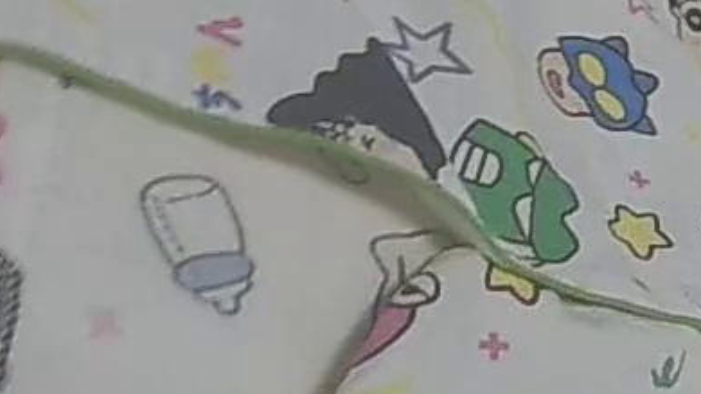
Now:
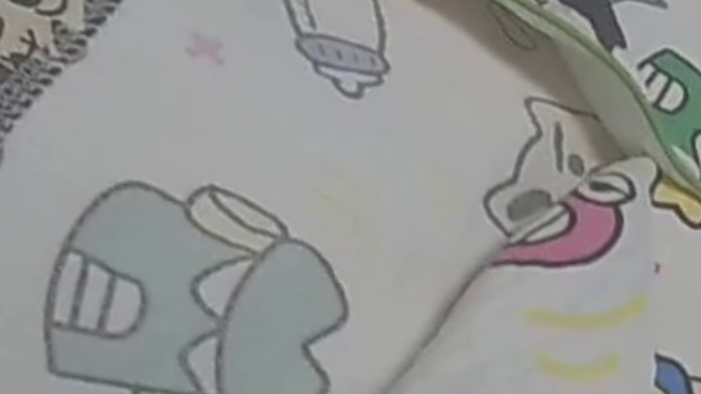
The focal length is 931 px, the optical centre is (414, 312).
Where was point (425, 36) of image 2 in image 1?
[272, 200]
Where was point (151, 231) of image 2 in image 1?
out of view
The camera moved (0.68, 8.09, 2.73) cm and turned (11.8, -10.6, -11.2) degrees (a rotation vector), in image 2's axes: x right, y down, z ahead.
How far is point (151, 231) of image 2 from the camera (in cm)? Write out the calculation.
Same point in image 1: out of view, so can't triangulate
Estimated depth: about 14.6 cm
